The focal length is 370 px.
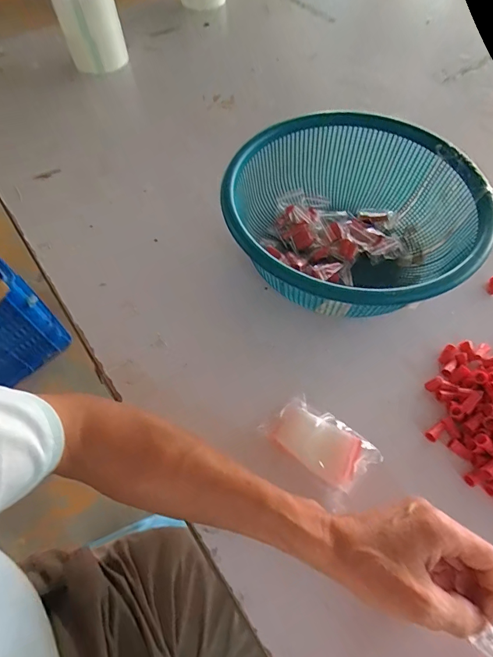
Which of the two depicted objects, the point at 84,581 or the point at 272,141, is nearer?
the point at 84,581

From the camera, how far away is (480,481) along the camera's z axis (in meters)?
0.349

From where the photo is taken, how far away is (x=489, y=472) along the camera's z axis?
0.346 m

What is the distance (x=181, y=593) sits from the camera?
0.417 metres

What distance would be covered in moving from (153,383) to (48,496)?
865mm

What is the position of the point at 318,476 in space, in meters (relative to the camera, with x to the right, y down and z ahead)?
(0.067, 0.139, 0.354)

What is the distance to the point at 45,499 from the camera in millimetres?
1037

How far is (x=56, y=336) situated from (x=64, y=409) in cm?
108.1

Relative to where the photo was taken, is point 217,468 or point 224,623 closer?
point 217,468

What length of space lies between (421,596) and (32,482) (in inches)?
11.13

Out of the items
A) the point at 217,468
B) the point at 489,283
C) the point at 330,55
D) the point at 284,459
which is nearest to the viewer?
the point at 217,468

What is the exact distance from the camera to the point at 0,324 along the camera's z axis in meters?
1.086

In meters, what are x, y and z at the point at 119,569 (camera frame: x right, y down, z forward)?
(-0.146, 0.277, 0.437)

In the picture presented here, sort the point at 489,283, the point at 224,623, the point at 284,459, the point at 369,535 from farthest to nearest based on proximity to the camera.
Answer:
the point at 489,283 > the point at 224,623 > the point at 284,459 > the point at 369,535

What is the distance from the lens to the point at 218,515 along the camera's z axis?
30.9 centimetres

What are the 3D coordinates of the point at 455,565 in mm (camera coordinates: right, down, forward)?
(163, 185, 295)

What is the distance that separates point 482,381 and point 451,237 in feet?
0.579

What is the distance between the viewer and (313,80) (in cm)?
93.2

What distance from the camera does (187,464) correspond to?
0.308 metres

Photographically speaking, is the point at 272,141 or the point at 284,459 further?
the point at 272,141

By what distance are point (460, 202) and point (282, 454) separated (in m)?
0.360

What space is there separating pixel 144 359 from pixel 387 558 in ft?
0.971

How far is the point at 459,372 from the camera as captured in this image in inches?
15.90
